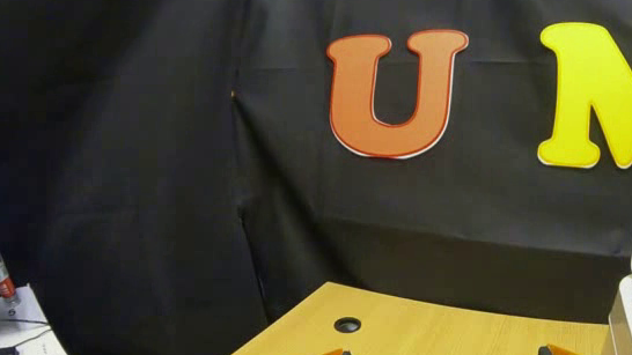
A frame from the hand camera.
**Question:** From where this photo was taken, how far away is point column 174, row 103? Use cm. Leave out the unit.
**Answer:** 70.8

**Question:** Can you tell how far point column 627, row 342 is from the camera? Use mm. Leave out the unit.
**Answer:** 165

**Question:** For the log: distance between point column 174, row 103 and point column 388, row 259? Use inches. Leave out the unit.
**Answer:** 22.1

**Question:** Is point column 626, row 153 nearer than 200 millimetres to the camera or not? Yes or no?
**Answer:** no

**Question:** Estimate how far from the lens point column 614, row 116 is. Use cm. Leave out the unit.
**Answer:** 44.0

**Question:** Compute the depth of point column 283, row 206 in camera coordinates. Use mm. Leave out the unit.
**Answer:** 820

